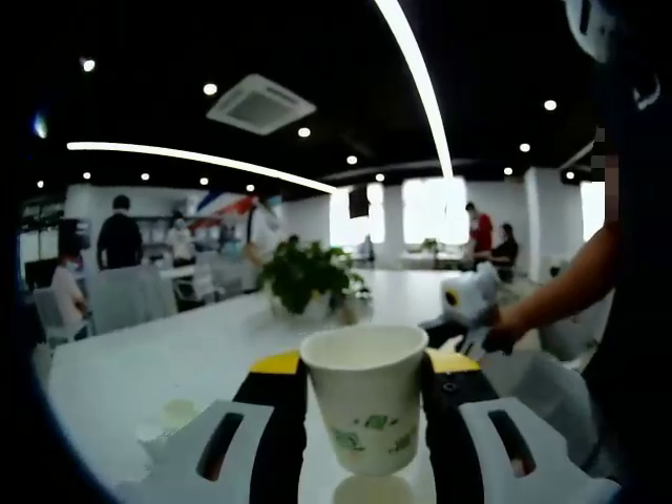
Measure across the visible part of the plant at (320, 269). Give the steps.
Actual span ≈ 31.8 cm
Endpoints: (273, 293), (349, 255)
Span in the image = √((349 - 273)² + (293 - 255)²) = 85 px
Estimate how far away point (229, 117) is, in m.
1.781
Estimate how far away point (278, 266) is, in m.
0.744
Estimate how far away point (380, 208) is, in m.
5.662
